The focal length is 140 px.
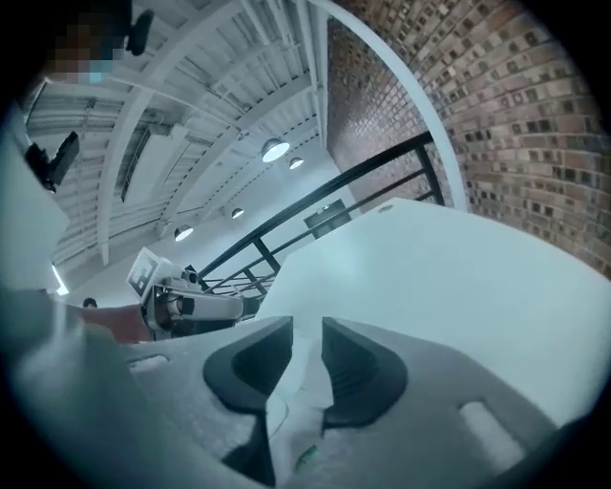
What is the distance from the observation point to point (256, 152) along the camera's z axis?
3.750m

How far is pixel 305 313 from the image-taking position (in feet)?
0.953

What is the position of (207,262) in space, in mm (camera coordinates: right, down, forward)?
(-3783, 618, 4881)

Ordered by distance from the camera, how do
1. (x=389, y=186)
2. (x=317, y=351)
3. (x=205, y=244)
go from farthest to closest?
(x=205, y=244) > (x=389, y=186) > (x=317, y=351)

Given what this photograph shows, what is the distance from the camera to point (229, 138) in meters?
2.186

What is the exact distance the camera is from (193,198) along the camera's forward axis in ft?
11.945

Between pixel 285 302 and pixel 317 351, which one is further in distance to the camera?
pixel 285 302

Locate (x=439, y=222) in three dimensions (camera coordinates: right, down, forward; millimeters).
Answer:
(315, -57, 268)

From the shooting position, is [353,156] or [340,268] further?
[353,156]

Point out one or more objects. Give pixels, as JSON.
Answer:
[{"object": "pack", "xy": [296, 420]}]

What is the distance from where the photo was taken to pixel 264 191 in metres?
5.811

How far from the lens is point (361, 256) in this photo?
36.1 centimetres

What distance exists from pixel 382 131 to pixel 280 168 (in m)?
4.934

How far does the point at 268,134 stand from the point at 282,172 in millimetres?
2296

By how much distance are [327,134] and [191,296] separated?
499.0 cm

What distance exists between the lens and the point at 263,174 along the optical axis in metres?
5.534

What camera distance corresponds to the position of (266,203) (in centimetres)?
599.3

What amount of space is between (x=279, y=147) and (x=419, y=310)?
2.557 metres
